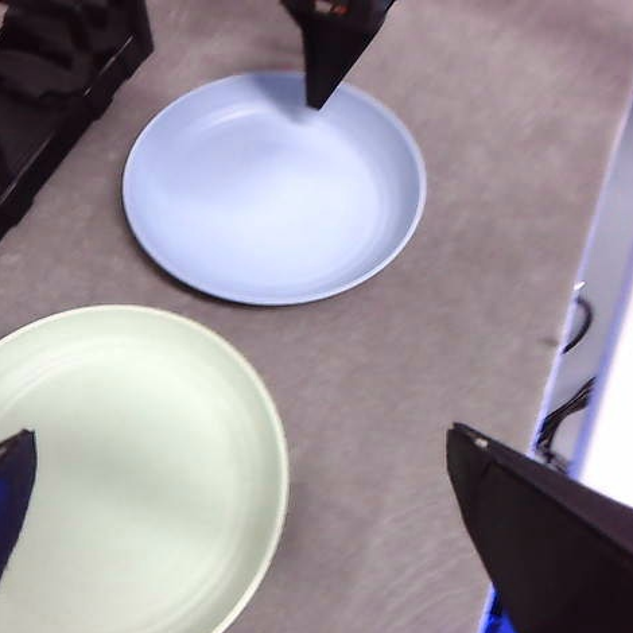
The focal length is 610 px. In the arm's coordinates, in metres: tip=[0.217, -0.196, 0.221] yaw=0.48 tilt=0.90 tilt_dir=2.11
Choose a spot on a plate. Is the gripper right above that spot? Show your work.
Plate: pixel (270, 201)
Where the gripper would land: (277, 588)
Error right in the image ≈ 0.005 m
Error up in the image ≈ 0.250 m
Image right, in the arm's axes = (cos(yaw), sin(yaw)) = (cos(0.48), sin(0.48)) = (0.887, 0.462)
Image up, in the arm's axes = (-sin(yaw), cos(yaw)) = (-0.462, 0.887)
Move = error right × image right + error up × image up = 0.005 × (0.887, 0.462) + 0.250 × (-0.462, 0.887) = (-0.111, 0.224) m
Goal = tip + move = (0.217, -0.196) + (-0.111, 0.224) = (0.106, 0.028) m
Distance to move = √((-0.111)² + 0.224²) = 0.250 m
Lined up (within 0.02 m)? 0.250 ≥ 0.02, so no
